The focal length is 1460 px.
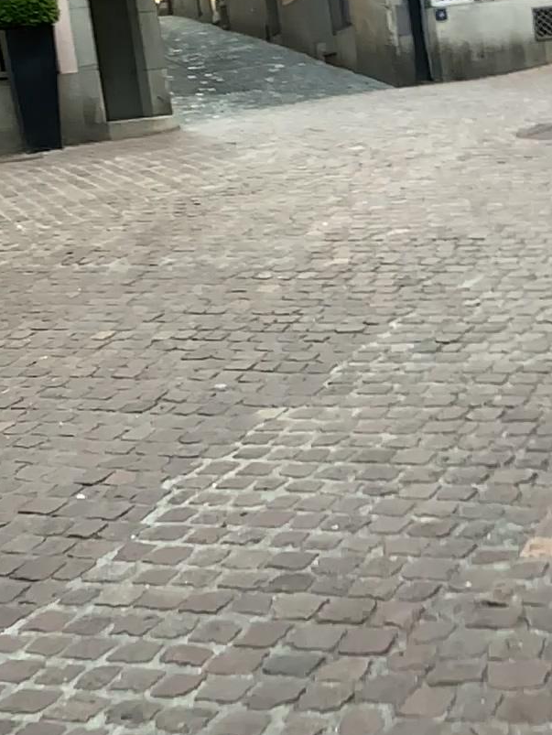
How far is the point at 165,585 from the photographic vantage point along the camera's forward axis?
10.9 ft

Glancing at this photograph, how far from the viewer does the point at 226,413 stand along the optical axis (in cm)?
453

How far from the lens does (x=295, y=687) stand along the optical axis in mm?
2755

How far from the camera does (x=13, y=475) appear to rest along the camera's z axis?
423 cm

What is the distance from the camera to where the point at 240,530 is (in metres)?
3.57

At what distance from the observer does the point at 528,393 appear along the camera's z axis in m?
4.23

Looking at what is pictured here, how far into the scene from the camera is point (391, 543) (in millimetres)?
3328
